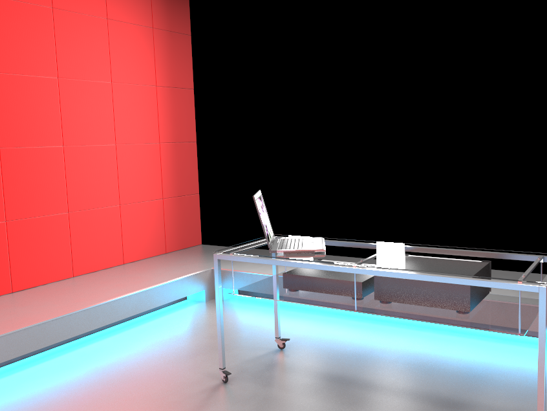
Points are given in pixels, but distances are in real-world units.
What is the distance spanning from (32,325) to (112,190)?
65.4 inches

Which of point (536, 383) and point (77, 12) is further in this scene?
point (77, 12)

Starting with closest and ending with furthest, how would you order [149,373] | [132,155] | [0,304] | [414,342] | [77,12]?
[149,373] < [414,342] < [0,304] < [77,12] < [132,155]

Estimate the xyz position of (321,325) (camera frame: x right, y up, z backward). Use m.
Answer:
(0.32, -0.80, -3.81)

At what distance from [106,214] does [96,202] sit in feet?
0.45

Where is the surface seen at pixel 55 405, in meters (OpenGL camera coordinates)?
(-1.05, -0.97, -2.79)

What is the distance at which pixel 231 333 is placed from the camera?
3731 mm

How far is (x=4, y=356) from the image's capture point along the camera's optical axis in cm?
312

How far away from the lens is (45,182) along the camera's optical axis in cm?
420

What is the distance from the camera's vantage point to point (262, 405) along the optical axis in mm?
2695

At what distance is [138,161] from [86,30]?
3.68 ft

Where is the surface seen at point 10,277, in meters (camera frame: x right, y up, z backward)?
(-1.82, -0.50, -3.99)

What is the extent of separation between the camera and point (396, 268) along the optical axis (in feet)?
7.75

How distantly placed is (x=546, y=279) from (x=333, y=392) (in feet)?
3.91

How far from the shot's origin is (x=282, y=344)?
3395 mm

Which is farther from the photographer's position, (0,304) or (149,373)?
(0,304)

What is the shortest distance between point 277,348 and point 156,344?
77 cm

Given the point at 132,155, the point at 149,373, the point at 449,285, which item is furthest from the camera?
the point at 132,155

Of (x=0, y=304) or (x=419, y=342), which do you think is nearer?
(x=419, y=342)

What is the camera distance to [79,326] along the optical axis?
11.6 ft

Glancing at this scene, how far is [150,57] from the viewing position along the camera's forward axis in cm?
501

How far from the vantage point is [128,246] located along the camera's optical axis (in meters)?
4.87

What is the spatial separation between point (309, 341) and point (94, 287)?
1612 mm
